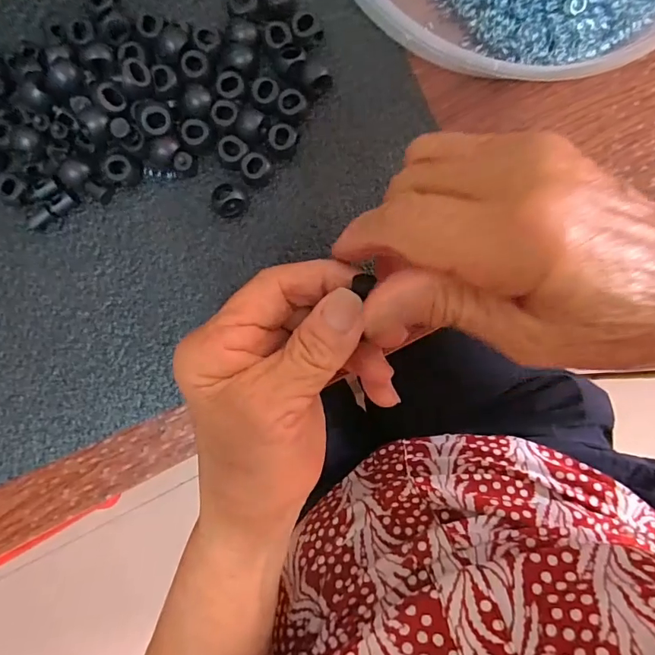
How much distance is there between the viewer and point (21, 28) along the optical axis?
23.9 cm

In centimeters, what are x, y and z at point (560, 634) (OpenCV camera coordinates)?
(10.4, 13.7, 19.9)

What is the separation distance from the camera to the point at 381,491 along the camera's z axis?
29.3 centimetres

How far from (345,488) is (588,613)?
6.65 inches

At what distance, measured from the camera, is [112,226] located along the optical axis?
0.246 m

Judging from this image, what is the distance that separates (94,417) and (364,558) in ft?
0.608

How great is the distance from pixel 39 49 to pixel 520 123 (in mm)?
260

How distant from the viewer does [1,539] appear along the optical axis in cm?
26.7

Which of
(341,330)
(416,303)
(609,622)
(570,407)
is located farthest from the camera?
(570,407)

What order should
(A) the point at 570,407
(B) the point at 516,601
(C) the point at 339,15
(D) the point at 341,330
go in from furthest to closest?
(A) the point at 570,407, (C) the point at 339,15, (B) the point at 516,601, (D) the point at 341,330

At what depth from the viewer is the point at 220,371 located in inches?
6.52

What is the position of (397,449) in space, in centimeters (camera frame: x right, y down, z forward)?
(5.3, 9.2, 33.8)

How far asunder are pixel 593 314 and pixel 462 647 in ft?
0.568

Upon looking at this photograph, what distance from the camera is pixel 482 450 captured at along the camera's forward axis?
0.313m

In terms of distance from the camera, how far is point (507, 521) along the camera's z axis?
0.267 metres

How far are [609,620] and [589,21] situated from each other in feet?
0.920

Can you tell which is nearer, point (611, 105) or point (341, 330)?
point (341, 330)

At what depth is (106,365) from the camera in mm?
250

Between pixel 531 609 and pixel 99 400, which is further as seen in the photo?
pixel 99 400

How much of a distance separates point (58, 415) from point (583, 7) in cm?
35.0

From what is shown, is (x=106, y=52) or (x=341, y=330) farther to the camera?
(x=106, y=52)

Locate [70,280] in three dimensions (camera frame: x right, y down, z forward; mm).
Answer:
(-144, -26, 250)

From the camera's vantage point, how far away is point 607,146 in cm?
25.1
